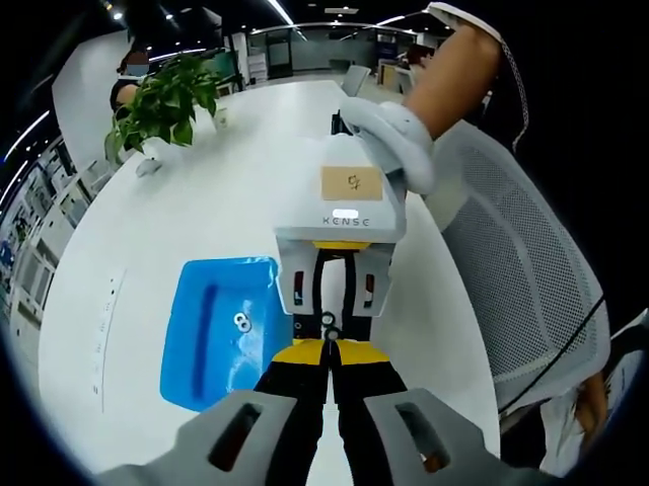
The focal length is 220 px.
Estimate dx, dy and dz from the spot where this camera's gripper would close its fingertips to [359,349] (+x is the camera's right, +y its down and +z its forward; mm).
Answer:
(12, -7, -21)

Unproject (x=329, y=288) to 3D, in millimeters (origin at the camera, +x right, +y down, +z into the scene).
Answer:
(1, 53, 256)

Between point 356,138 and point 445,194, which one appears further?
point 445,194

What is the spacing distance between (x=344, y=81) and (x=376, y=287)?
55.24 inches

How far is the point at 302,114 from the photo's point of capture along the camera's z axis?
2.202 feet

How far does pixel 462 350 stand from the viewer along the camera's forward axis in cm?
19.3

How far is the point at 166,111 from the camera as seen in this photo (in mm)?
345

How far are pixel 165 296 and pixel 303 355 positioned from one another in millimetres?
278

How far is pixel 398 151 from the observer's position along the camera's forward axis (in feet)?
0.279

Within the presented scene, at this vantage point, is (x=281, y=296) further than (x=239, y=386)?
No

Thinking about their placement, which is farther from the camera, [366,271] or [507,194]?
[507,194]

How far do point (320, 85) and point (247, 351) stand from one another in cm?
149.0

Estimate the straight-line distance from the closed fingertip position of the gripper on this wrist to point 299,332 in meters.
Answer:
0.050

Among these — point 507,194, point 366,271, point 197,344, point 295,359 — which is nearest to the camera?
point 295,359

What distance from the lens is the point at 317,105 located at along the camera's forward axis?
0.754 meters

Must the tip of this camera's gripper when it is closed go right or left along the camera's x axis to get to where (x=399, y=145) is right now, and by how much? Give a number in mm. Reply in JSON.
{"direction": "right", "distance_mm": 28}

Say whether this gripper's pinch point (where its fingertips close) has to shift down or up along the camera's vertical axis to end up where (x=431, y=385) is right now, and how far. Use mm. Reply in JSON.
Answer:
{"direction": "down", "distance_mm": 94}

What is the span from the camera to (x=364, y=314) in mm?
154

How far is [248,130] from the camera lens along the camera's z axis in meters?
0.605

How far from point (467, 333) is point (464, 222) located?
0.196 meters

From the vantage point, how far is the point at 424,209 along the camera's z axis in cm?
34.1

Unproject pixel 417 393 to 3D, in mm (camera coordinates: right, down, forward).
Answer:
(29, 48, 52)

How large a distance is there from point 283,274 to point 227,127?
2.534 feet

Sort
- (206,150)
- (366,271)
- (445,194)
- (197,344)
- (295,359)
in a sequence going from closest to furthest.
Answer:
(295,359) < (366,271) < (197,344) < (445,194) < (206,150)

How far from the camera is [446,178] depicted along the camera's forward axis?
0.339 m

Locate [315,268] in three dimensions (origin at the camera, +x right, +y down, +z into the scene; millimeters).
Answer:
(-9, 18, 154)

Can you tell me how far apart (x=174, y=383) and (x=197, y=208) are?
1.062ft
